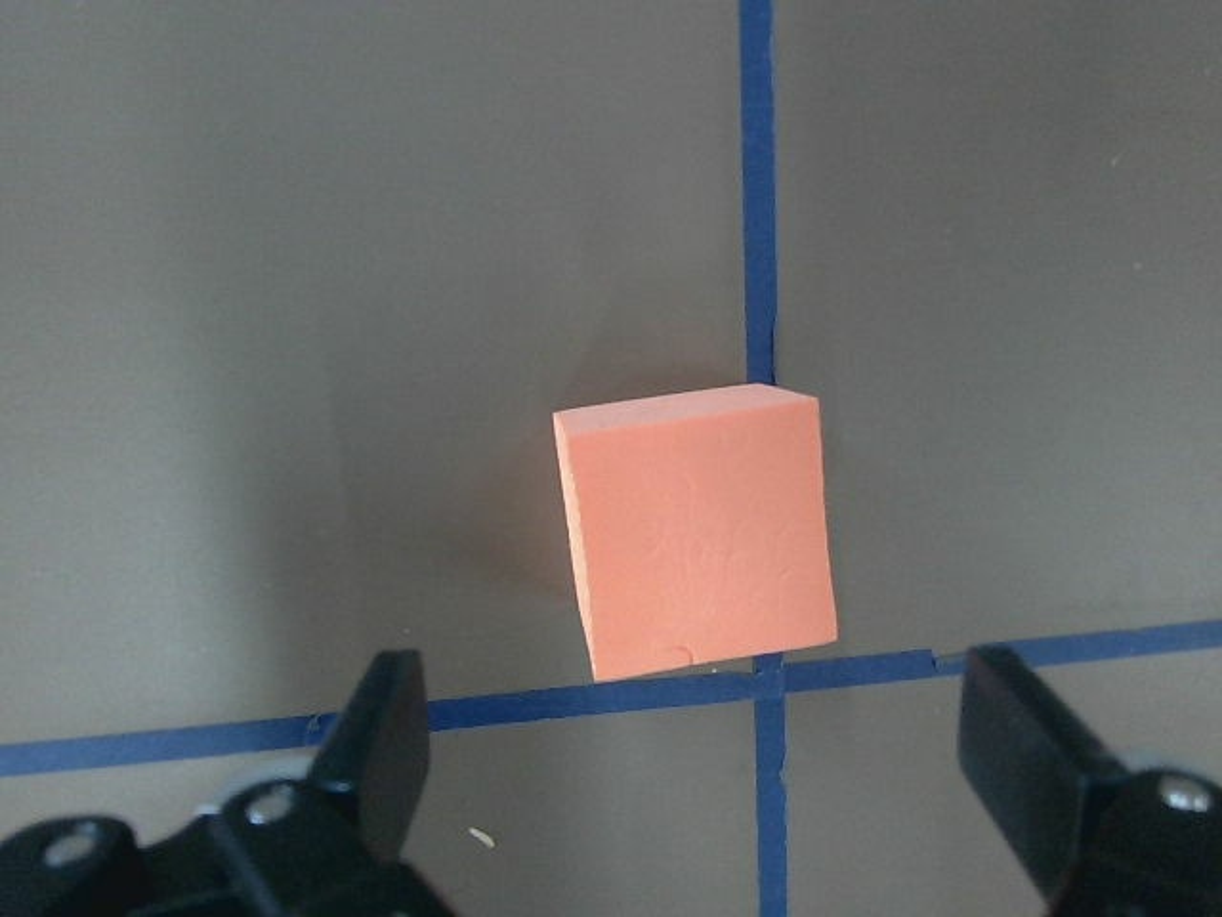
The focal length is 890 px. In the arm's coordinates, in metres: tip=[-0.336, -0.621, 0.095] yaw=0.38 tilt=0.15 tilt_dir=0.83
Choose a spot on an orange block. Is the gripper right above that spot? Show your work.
Orange block: pixel (697, 533)
Where the gripper would land: (647, 584)
Offset right in the image ~ 0.011 m
Offset up in the image ~ 0.012 m
Image right, in the arm's axes = (cos(yaw), sin(yaw)) = (cos(0.38), sin(0.38)) = (0.929, 0.371)
Image up, in the arm's axes = (-sin(yaw), cos(yaw)) = (-0.371, 0.929)
Move = offset right * image right + offset up * image up = 0.011 * (0.929, 0.371) + 0.012 * (-0.371, 0.929) = (0.006, 0.015) m
Target = tip + move = (-0.336, -0.621) + (0.006, 0.015) = (-0.330, -0.606) m
Length of the move = sqrt(0.006**2 + 0.015**2) = 0.016 m
Lined up (within 0.02 m)? 0.016 < 0.02, so yes
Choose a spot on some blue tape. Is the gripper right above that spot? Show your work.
Blue tape: pixel (758, 191)
Where the gripper would land: (647, 584)
Offset right in the image ~ 0.041 m
Offset up in the image ~ 0.100 m
Image right, in the arm's axes = (cos(yaw), sin(yaw)) = (cos(0.38), sin(0.38)) = (0.929, 0.371)
Image up, in the arm's axes = (-sin(yaw), cos(yaw)) = (-0.371, 0.929)
Move = offset right * image right + offset up * image up = 0.041 * (0.929, 0.371) + 0.100 * (-0.371, 0.929) = (0.001, 0.108) m
Target = tip + move = (-0.336, -0.621) + (0.001, 0.108) = (-0.335, -0.513) m
Length of the move = sqrt(0.001**2 + 0.108**2) = 0.108 m
Lined up (within 0.02 m)? 0.108 >= 0.02, so no
